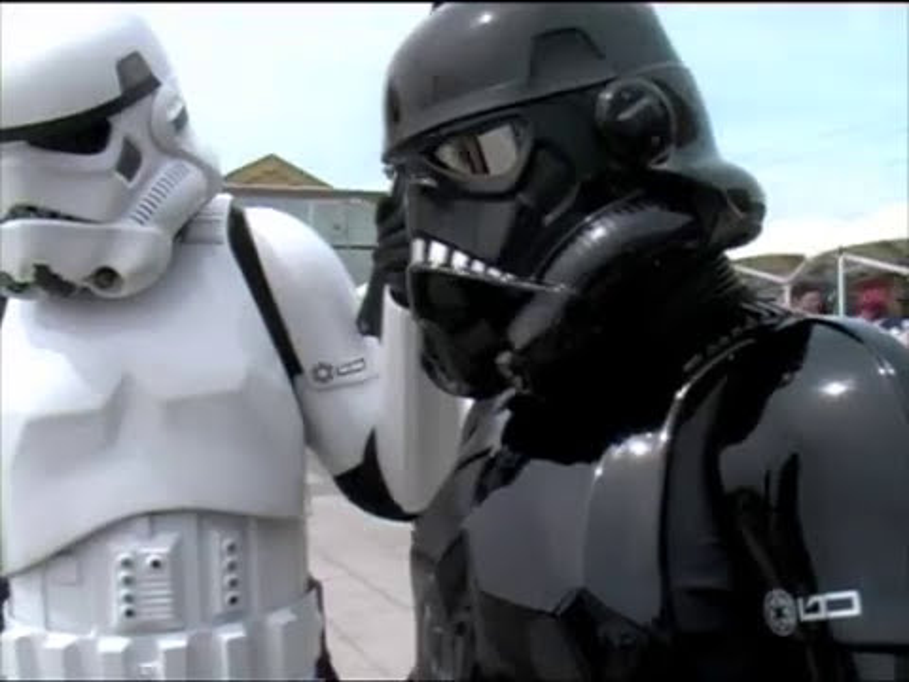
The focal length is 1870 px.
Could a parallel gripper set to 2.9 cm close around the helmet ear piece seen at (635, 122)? no
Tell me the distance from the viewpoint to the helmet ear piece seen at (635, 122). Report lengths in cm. approximately 146.0 cm
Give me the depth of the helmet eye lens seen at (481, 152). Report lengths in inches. approximately 59.0 in
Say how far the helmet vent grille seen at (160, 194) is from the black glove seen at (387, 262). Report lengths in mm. approximately 336 mm
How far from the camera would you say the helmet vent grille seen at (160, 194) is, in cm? approximately 205.0 cm
